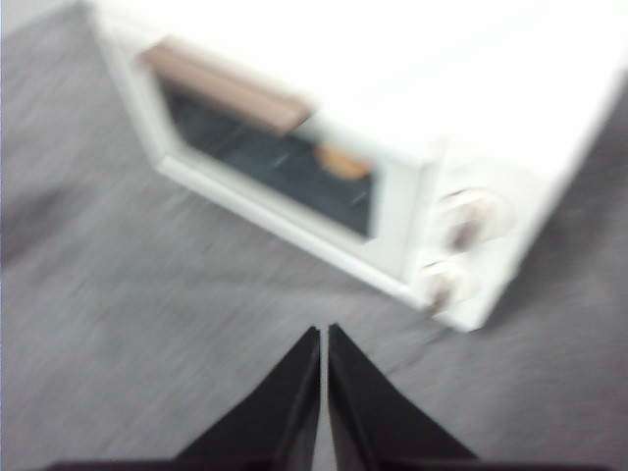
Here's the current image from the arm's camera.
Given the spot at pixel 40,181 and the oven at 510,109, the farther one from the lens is the spot at pixel 40,181.
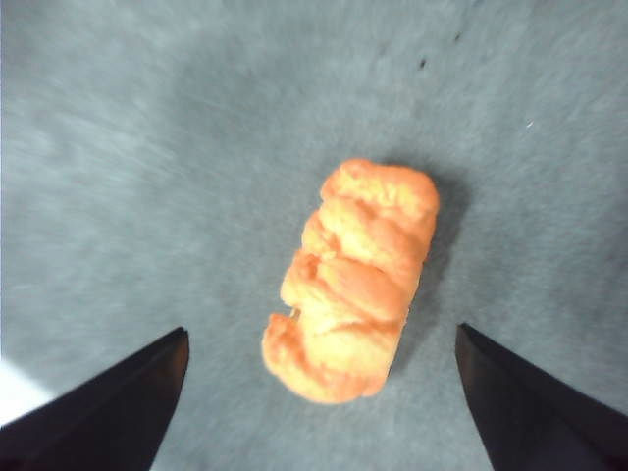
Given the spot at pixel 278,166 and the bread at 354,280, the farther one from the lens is the spot at pixel 278,166.
